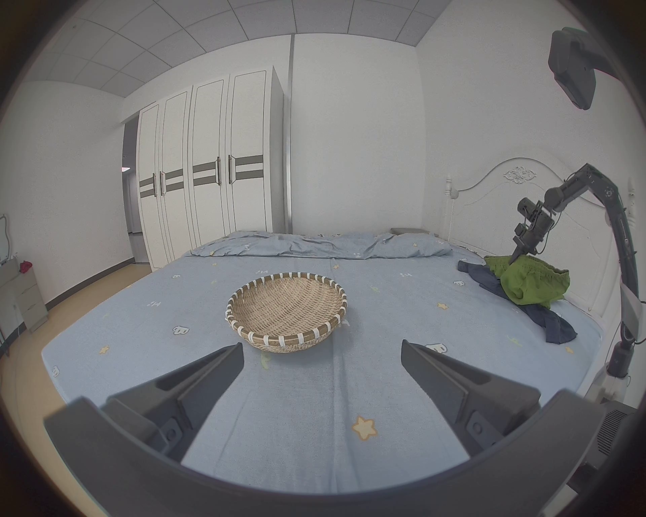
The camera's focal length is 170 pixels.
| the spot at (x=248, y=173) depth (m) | 1.25 |
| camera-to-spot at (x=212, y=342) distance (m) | 0.33 |
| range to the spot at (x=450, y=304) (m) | 0.47 |
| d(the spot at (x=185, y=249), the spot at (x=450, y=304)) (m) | 2.03 |
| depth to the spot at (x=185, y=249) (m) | 1.45 |
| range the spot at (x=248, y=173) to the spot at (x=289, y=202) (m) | 0.61 |
